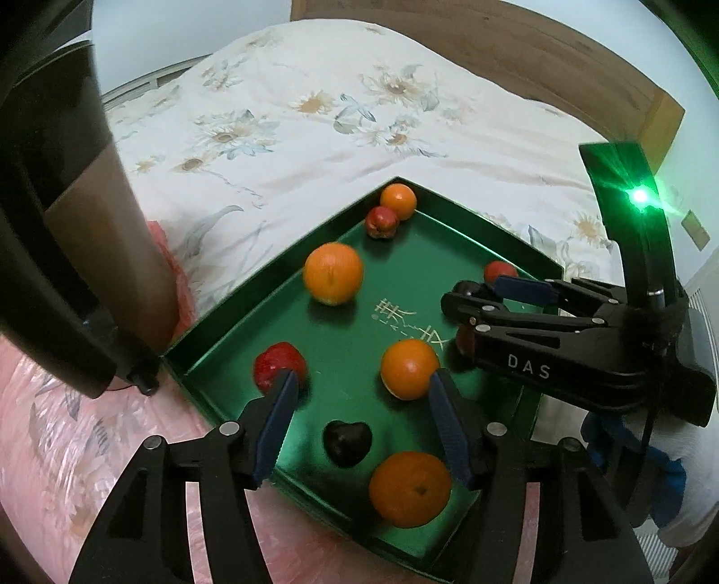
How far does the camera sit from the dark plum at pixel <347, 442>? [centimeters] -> Depth: 13.5 centimeters.
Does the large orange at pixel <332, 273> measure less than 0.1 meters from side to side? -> Yes.
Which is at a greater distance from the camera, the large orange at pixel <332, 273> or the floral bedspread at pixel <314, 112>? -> It's the floral bedspread.
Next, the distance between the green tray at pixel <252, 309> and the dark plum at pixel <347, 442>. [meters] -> Approximately 0.123 meters.
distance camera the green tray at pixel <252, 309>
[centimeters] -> Approximately 20.2 centimeters.
